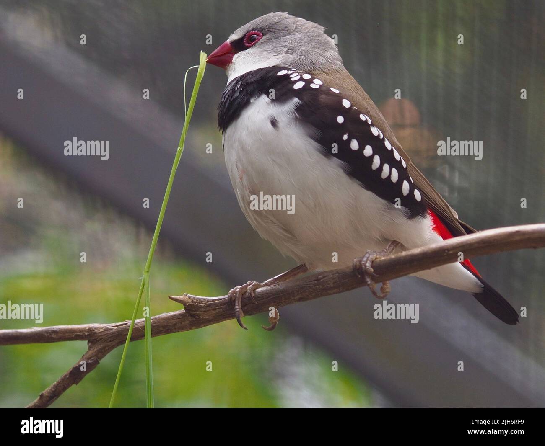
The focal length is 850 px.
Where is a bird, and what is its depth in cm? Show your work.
Pixel: (326, 162)
Edge pixels: (228, 40), (507, 323)
Size in the image = √((507 - 228)² + (323 - 40)²) = 397 px
True size ≈ 11.8 cm
Distance from the camera = focal length × true size / size in the image = 850 × 11.8 / 397 = 25.3 cm
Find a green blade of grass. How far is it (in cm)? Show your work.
Pixel: (152, 250)
Edge pixels: (111, 405), (201, 51)
Size in the image = √((201 - 111)² + (405 - 51)²) = 365 px
True size ≈ 8.4 cm
Distance from the camera = focal length × true size / size in the image = 850 × 8.4 / 365 = 19.6 cm
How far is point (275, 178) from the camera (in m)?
0.244
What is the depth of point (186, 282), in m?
0.267
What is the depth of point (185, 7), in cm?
26.8
